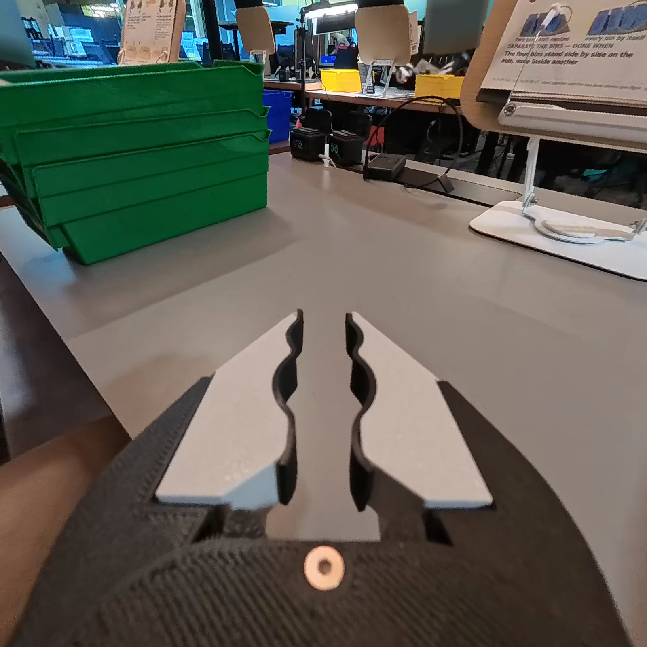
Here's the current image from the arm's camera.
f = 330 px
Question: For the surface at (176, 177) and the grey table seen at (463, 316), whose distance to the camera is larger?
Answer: surface at (176, 177)

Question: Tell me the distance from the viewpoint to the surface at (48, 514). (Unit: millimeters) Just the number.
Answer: 217

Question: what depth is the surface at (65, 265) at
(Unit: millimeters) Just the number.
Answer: 371

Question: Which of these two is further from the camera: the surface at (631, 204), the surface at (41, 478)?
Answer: surface at (631, 204)

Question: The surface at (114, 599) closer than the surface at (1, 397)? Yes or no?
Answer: yes

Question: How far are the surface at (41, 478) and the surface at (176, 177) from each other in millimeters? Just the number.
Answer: 326

